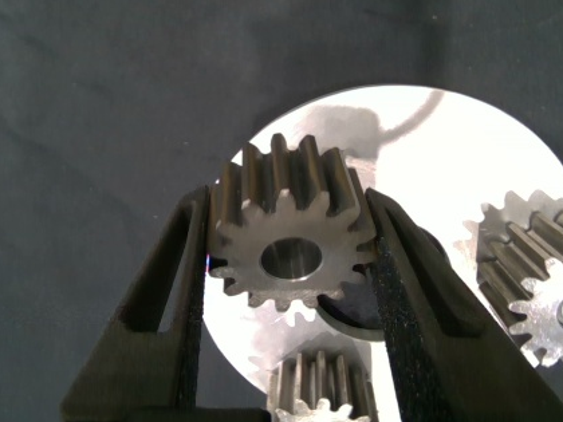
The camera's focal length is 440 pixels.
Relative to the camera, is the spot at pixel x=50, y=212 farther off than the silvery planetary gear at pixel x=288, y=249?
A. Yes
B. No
A
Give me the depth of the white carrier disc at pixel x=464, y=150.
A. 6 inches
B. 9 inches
A
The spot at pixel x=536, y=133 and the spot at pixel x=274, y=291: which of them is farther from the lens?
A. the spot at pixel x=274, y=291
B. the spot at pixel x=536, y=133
B
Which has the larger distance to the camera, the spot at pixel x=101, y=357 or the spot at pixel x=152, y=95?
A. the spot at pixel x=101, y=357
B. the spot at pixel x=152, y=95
B
